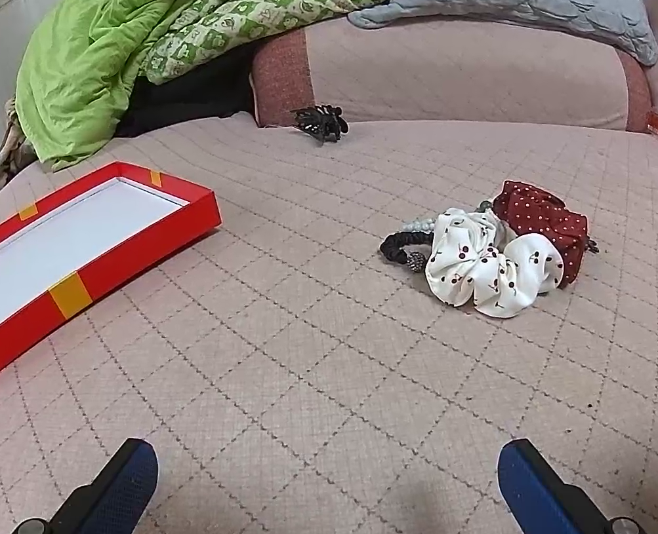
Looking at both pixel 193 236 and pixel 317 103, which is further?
pixel 317 103

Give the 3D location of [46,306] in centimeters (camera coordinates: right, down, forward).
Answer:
(-19.6, 2.0, 23.0)

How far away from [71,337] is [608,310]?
1.196 feet

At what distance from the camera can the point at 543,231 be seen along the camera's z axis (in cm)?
22.4

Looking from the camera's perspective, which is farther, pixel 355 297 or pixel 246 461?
pixel 355 297

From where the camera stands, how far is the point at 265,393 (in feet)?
0.62

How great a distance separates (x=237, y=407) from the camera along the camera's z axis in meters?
0.18

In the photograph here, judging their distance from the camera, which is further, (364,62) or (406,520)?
(364,62)

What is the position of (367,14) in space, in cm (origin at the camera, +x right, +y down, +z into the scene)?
(6.3, -43.3, 58.5)

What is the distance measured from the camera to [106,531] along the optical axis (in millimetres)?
65

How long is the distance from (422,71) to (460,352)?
22.02 inches

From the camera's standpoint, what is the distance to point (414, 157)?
0.45 m

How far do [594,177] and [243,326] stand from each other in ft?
1.44

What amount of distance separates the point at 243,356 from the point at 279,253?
0.342 feet

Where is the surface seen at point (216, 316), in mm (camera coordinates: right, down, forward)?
(-71, 30, 245)

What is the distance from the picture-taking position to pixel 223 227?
344mm

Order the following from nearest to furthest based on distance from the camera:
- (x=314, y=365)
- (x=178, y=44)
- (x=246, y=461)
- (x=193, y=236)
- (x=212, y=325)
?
(x=246, y=461) < (x=314, y=365) < (x=212, y=325) < (x=193, y=236) < (x=178, y=44)

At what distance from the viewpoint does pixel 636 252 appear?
0.921ft

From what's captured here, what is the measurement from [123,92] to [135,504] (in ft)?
2.44

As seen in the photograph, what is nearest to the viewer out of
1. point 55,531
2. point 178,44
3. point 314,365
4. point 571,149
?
point 55,531

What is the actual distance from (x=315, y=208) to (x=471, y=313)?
0.18 metres

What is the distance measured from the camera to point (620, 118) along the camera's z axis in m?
0.62

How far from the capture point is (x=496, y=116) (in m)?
0.64
